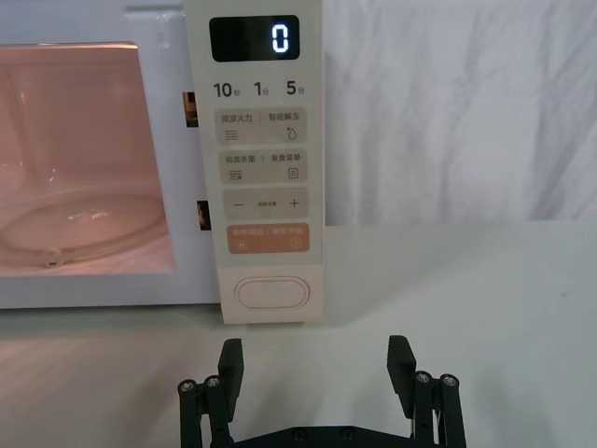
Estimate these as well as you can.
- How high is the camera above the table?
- The camera is at 7.9 in.
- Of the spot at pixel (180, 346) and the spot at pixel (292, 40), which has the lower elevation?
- It's the spot at pixel (180, 346).
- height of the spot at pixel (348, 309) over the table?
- Its height is 0.0 in.
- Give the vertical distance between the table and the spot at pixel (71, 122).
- Its height is 5.3 in.
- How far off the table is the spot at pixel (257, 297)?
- It's 1.6 in up.
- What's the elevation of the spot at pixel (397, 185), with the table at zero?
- It's 1.2 in up.
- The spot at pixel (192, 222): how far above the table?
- It's 3.9 in up.
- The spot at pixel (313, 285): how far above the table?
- It's 1.9 in up.
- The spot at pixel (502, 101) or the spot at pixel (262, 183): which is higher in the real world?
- It's the spot at pixel (502, 101).
